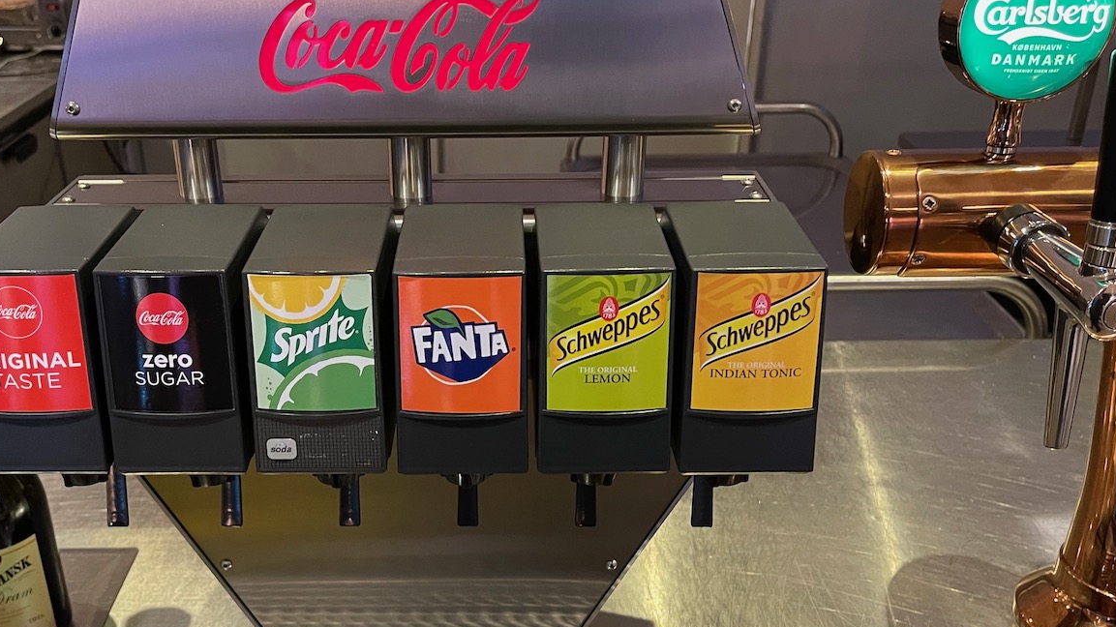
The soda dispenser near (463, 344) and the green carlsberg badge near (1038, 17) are 43cm apart.
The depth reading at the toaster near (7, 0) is 355cm.
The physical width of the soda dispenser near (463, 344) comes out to 7cm.
